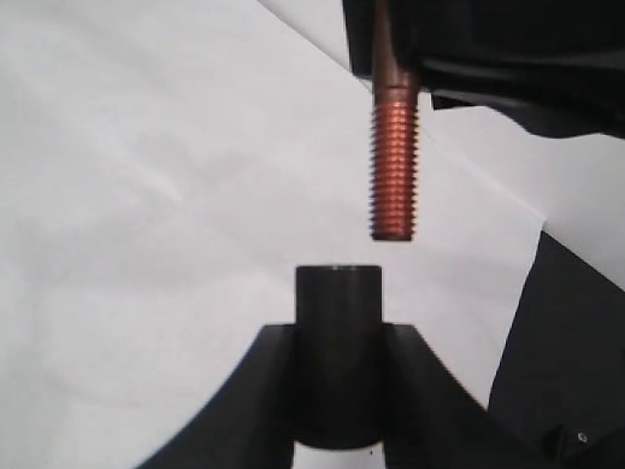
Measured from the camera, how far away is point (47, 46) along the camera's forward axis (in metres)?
0.519

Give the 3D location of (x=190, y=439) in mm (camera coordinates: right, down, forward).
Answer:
(-16, 26, 78)

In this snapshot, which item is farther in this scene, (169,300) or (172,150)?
(172,150)

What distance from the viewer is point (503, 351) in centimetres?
52.1

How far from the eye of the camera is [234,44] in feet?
2.133

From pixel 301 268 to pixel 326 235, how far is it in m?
0.400

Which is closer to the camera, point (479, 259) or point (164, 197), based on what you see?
point (164, 197)

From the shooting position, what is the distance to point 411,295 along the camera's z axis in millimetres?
513

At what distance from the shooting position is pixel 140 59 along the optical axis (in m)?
0.562

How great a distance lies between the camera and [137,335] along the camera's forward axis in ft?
1.255

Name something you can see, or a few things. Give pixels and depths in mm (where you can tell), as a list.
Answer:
- black sleeve (338, 309): 110 mm
- copper-coloured bolt (393, 176)

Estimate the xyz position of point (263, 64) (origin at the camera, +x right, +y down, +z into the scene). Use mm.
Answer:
(-54, -187, 651)

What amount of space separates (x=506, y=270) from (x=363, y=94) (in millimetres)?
266

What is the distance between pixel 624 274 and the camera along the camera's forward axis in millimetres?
659

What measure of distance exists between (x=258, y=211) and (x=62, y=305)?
6.96 inches

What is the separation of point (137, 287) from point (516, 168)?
448 mm

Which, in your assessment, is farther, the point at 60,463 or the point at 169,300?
the point at 169,300

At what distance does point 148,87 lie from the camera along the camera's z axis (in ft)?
1.778
